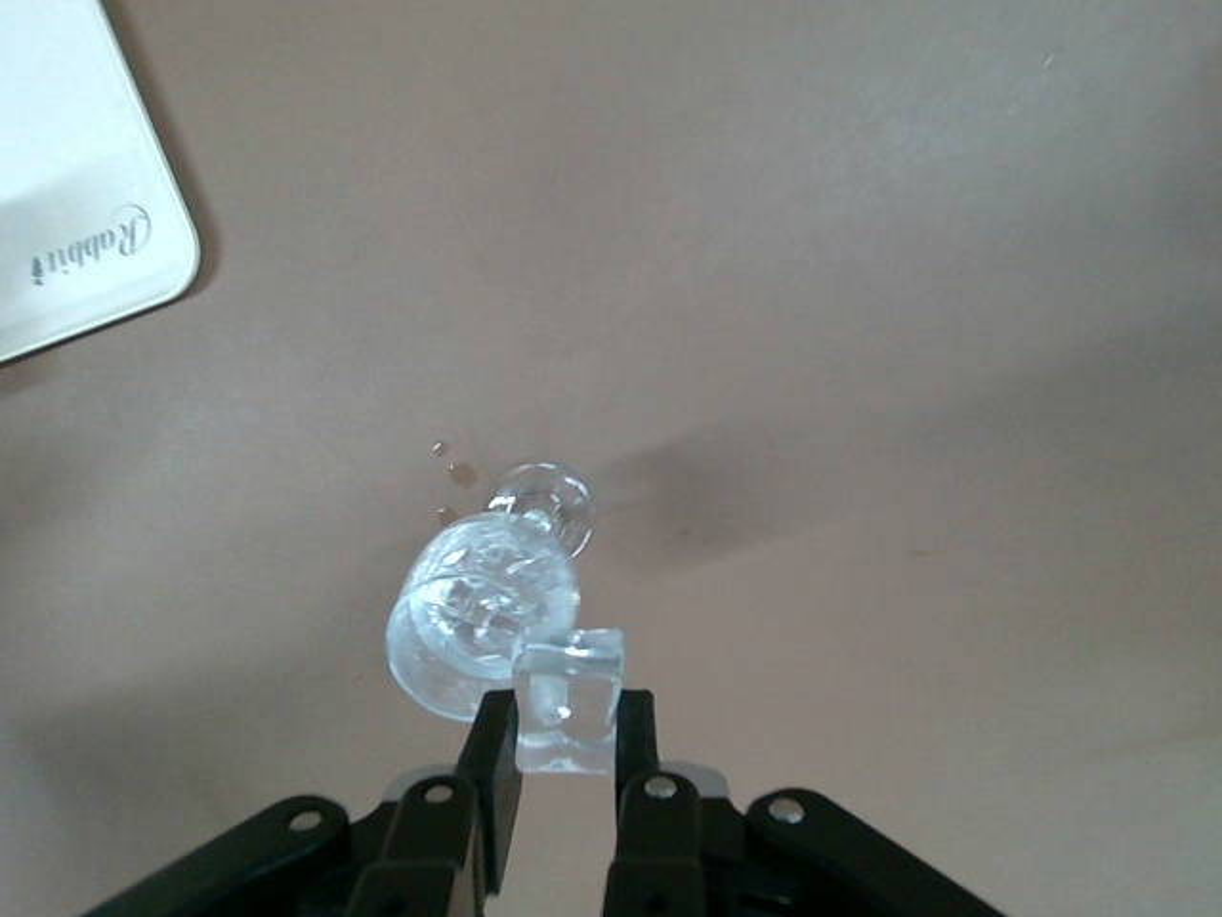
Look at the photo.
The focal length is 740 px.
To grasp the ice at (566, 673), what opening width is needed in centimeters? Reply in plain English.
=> To fit around the ice at (566, 673), the fingers should spread 2.1 centimetres.
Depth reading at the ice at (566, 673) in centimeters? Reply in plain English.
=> Looking through the camera, the ice at (566, 673) is about 15.7 centimetres away.
